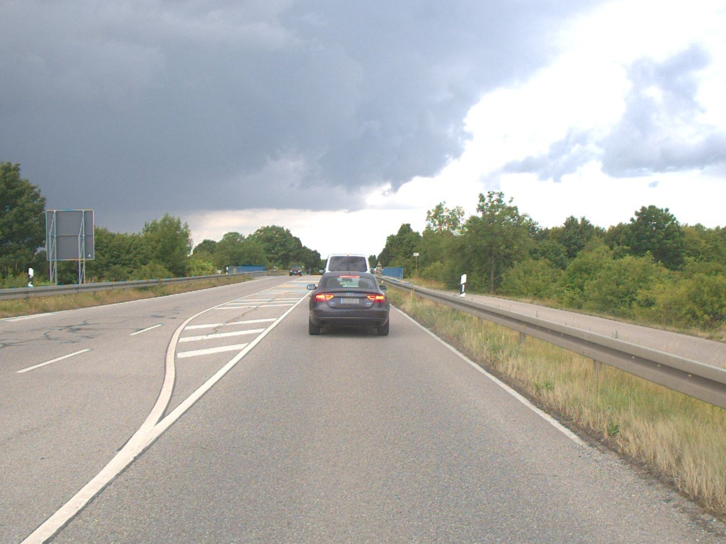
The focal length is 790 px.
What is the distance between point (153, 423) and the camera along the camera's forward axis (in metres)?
7.62

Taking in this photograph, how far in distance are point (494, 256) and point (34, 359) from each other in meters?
37.9

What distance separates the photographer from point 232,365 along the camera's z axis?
39.3ft

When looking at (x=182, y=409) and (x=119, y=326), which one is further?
(x=119, y=326)

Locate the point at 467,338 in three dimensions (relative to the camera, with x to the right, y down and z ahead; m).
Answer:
(2.03, 1.22, 15.20)

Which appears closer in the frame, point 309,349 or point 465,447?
point 465,447

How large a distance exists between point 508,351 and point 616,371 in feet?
13.5

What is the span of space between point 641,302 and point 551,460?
19.2m

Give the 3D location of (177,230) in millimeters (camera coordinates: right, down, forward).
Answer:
(-14398, -3105, 61020)

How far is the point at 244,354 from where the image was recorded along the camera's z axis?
13554mm

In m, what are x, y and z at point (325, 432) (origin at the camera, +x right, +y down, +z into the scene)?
(-0.34, 1.42, 7.28)

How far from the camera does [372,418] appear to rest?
796cm

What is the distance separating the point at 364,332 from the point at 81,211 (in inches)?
766

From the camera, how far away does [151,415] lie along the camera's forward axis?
26.1 feet

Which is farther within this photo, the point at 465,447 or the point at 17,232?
the point at 17,232

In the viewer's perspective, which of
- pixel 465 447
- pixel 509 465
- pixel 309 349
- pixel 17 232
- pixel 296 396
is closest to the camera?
pixel 509 465

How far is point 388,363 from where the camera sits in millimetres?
12553

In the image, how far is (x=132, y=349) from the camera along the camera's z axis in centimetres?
1421

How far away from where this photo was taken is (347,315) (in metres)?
16.9

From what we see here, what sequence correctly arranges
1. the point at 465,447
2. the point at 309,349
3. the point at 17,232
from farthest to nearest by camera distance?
the point at 17,232 > the point at 309,349 > the point at 465,447

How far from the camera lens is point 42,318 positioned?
21.5 meters

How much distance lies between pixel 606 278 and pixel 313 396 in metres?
22.0

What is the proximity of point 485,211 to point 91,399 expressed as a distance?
40215mm
